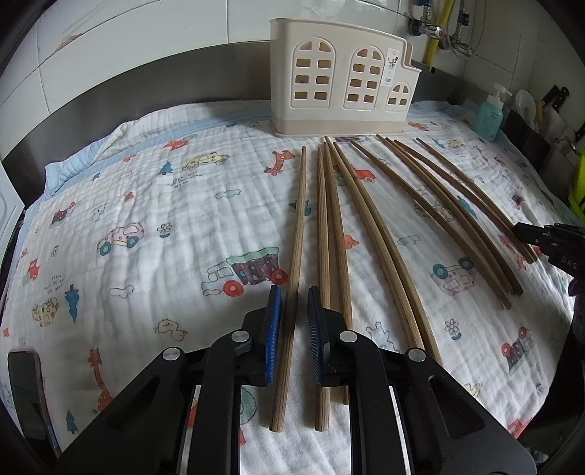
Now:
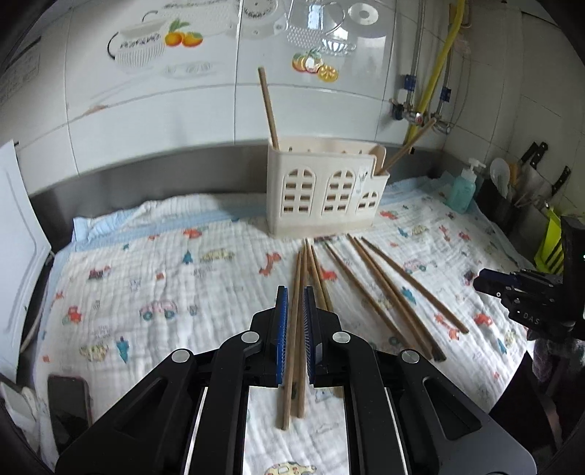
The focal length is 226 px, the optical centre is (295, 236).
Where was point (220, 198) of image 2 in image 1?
[212, 106]
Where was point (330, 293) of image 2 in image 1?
[370, 195]
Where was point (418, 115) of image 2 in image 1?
[438, 29]
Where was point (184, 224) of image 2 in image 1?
[166, 138]
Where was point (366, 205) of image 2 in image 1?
[397, 101]
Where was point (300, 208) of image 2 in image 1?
[316, 95]
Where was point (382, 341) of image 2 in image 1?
[452, 263]
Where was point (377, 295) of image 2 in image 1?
[431, 203]
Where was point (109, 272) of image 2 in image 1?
[73, 209]
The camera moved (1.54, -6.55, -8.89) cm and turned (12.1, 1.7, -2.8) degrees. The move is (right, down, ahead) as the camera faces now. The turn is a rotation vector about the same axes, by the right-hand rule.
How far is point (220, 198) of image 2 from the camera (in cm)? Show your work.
Same point in image 1: (212, 106)
Lens distortion: too large to triangulate
Estimated depth ≈ 39.2 cm
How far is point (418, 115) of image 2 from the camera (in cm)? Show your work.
Same point in image 1: (438, 29)
Lens distortion: too large to triangulate
Estimated depth ≈ 40.0 cm
